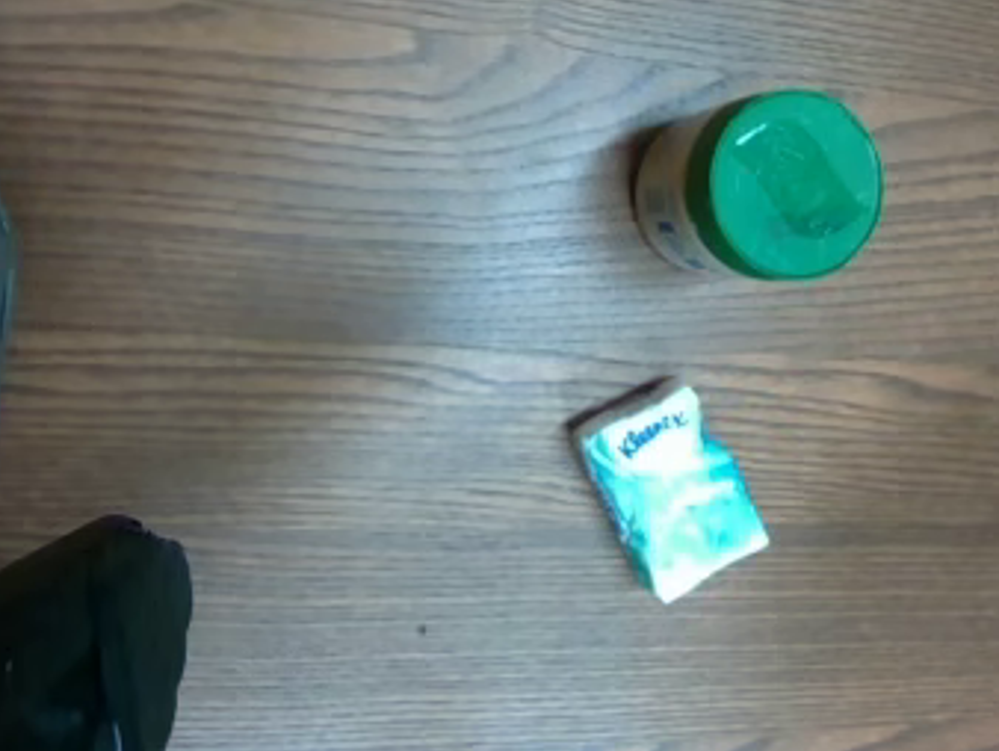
I'm wondering whether the teal pouch at pixel (663, 471) is less wide than 30 mm. Write 1 for yes and 0 for no.

0

From where this photo was taken, how far away is the teal pouch at pixel (663, 471)?

369 mm

Determine the length of the teal pouch at pixel (663, 471).

75 mm

